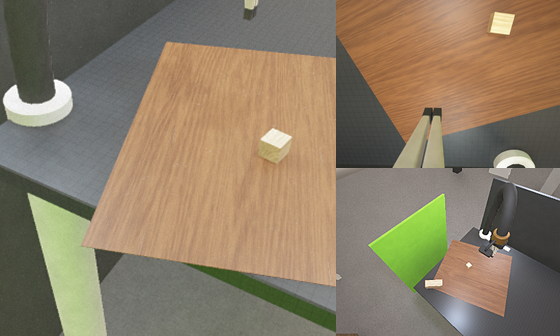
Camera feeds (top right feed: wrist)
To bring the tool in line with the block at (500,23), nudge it right.
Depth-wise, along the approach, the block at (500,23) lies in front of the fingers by 9 cm.
